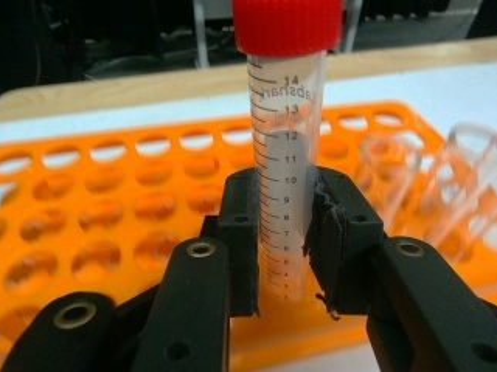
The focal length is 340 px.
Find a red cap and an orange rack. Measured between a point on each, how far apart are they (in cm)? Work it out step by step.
Red cap: at (283, 27), depth ≈ 5.7 cm
Orange rack: at (73, 210), depth ≈ 14.4 cm
Difference across the image ≈ 9.0 cm
Depth difference = 14.4 - 5.7 = 8.7 cm
Total distance = √(difference across the image² + depth difference²) = √(9.0² + 8.7²) = 12.5 cm
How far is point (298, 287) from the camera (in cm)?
10.1
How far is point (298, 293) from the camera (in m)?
0.102
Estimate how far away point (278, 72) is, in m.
0.061
